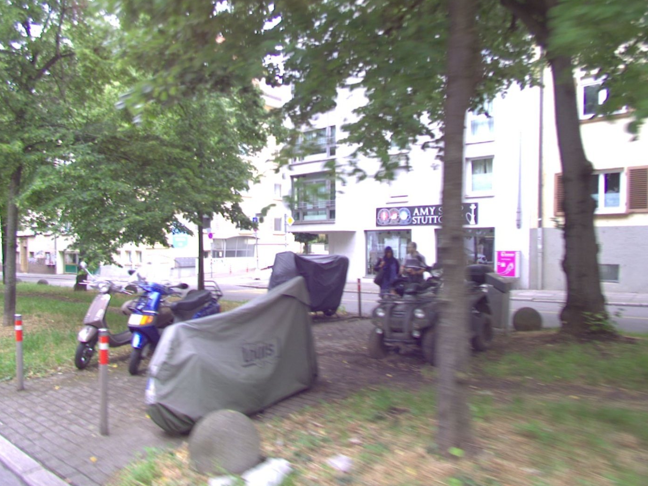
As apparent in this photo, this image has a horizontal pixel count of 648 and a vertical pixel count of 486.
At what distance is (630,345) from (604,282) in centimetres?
1123

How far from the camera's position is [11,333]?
773 centimetres

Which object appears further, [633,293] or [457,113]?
[633,293]

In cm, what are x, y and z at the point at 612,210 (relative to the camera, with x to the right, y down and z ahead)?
(919, -99, 1558)

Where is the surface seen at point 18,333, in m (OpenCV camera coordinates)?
(-5.32, 1.52, 7.79)

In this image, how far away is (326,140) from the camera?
3.55 m

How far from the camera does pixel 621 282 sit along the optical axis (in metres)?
15.4

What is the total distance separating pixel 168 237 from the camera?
8.00 metres

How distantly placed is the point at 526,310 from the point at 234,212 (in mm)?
7299

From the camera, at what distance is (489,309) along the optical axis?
7045 mm

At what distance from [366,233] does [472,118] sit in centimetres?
1811

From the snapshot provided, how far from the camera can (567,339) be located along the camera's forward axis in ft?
21.6

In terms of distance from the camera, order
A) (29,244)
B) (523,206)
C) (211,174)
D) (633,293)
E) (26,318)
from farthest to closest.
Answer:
1. (29,244)
2. (523,206)
3. (633,293)
4. (211,174)
5. (26,318)

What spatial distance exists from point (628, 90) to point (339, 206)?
17.8m

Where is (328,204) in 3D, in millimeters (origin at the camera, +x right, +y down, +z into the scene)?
(208, -1679, 21298)

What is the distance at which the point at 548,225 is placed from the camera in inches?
652

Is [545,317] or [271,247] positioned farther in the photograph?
[271,247]

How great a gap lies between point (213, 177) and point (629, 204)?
41.9ft

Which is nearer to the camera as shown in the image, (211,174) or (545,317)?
(545,317)

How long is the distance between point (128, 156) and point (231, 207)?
3283 millimetres

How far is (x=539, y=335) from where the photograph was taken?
22.7 ft

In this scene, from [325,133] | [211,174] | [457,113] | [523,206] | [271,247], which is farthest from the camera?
[271,247]

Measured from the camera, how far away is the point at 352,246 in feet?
70.8
